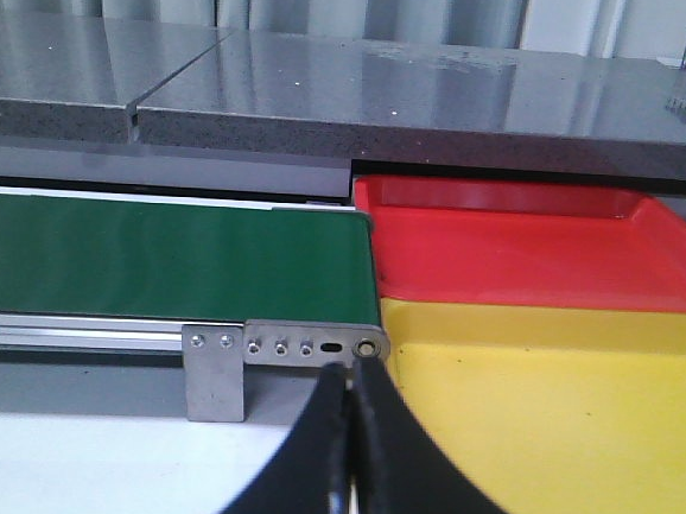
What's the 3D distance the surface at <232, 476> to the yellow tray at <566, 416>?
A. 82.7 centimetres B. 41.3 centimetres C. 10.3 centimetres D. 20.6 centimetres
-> D
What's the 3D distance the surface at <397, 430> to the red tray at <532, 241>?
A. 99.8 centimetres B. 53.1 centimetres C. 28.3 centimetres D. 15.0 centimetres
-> B
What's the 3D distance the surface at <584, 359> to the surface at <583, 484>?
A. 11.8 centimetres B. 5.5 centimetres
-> A
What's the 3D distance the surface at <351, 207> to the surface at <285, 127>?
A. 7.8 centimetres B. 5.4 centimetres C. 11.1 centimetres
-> C
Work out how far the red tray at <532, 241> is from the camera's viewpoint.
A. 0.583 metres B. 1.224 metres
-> A
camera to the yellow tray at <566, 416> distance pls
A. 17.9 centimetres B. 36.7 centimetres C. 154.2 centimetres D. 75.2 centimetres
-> B
